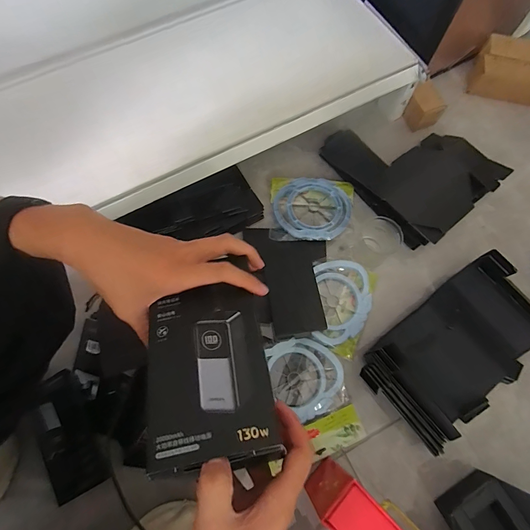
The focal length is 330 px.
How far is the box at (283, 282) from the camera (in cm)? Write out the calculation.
Edges: (285, 241), (285, 338)
Actual size: about 19.1 cm
Size in the image = 338 - 241 = 97 px
Depth = focal length * actual size / size in the image = 330 * 19.1 / 97 = 65.0 cm
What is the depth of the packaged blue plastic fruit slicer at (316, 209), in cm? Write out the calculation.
Edges: (271, 207), (352, 207)
Actual size: about 17.4 cm
Size in the image = 352 - 271 = 81 px
Depth = focal length * actual size / size in the image = 330 * 17.4 / 81 = 70.9 cm
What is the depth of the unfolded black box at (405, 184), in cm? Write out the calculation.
Edges: (336, 131), (441, 239)
Actual size: about 33.3 cm
Size in the image = sqrt((441 - 336)^2 + (239 - 131)^2) = 151 px
Depth = focal length * actual size / size in the image = 330 * 33.3 / 151 = 72.8 cm
